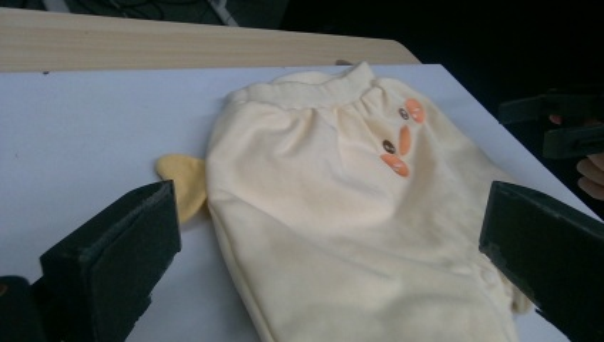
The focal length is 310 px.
closer to camera (the spot at pixel [584, 106] vs the spot at pixel [543, 257]):
The spot at pixel [543, 257].
lens-to-spot at pixel [164, 43] distance:
30 centimeters.
far object the spot at pixel [254, 70] vs the spot at pixel [371, 297]:
The spot at pixel [254, 70].
camera depth of the spot at pixel [288, 106]:
24 centimeters.
Euclidean distance the spot at pixel [543, 257] to the spot at pixel [164, 43]:
33 centimeters.
depth of the spot at pixel [171, 127]:
22 centimeters.
spatial distance the spot at pixel [171, 127] to the spot at pixel [288, 106]:
9 centimeters.
